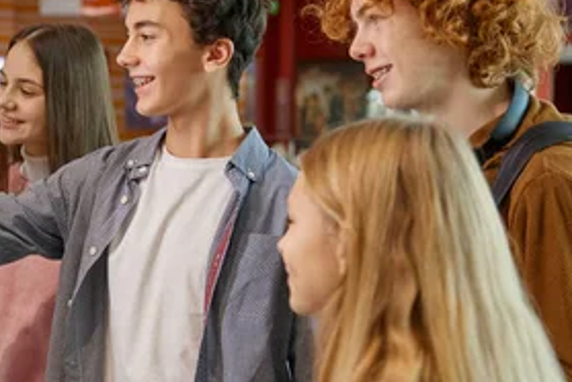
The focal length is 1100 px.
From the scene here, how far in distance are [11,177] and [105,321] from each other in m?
0.57

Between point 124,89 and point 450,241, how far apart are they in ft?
88.7

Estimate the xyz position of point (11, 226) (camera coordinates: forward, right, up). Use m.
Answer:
(1.72, -0.44, -0.06)

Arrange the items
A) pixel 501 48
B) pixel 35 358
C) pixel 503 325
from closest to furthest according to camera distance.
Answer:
pixel 503 325 → pixel 501 48 → pixel 35 358

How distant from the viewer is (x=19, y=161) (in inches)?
85.8

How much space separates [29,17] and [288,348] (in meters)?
25.5

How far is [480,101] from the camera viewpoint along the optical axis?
63.4 inches

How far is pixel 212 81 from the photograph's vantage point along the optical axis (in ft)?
5.62

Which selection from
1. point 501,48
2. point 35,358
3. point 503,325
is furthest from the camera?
point 35,358

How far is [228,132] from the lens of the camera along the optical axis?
1.74 meters

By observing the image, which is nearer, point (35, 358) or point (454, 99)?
point (454, 99)

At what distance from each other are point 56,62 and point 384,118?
101 cm

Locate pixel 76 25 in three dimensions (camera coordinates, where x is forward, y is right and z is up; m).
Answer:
(2.13, -0.41, 0.32)

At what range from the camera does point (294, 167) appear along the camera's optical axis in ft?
5.68

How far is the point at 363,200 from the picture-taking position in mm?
1145

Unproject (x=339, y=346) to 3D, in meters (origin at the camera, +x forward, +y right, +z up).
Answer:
(1.15, 0.05, -0.16)

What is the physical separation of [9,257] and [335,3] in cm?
66

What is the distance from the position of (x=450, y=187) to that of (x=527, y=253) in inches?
12.1

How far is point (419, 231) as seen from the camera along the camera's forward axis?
113 centimetres

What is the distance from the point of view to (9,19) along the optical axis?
2574 cm

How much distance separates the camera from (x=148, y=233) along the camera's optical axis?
165 centimetres

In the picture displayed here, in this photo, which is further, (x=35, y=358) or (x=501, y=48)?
(x=35, y=358)
